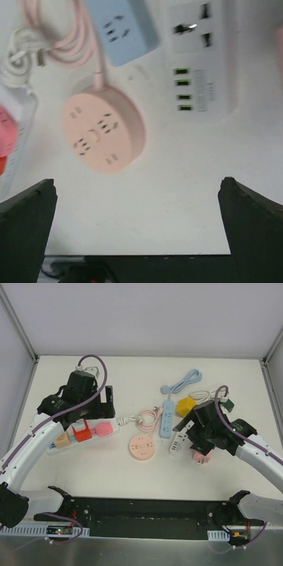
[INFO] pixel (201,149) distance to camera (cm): 29
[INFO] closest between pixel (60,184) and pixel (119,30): pixel (119,30)
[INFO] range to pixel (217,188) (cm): 30
